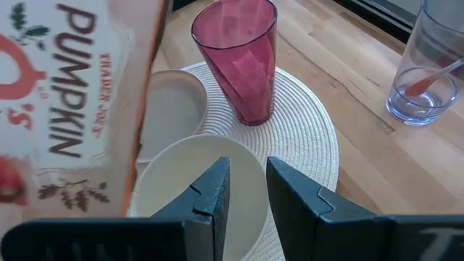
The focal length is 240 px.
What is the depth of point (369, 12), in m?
0.415
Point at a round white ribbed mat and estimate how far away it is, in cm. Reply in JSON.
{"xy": [304, 123], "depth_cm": 33.6}
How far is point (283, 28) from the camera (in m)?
0.457
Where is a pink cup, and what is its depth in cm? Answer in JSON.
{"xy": [235, 58], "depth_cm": 23.5}
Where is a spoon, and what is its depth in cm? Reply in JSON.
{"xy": [431, 81], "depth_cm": 24.0}
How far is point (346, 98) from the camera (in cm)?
34.4
